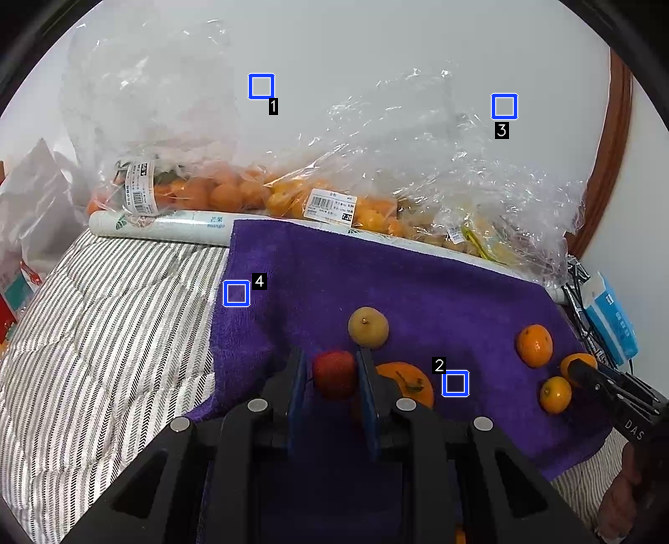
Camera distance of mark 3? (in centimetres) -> 26.7 centimeters
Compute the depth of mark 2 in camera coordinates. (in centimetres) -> 16.4 centimeters
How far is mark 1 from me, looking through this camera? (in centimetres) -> 24.5 centimeters
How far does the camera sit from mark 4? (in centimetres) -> 14.7 centimeters
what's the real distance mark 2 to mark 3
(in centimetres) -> 43.3 centimeters
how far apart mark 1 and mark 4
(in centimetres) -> 28.4 centimeters
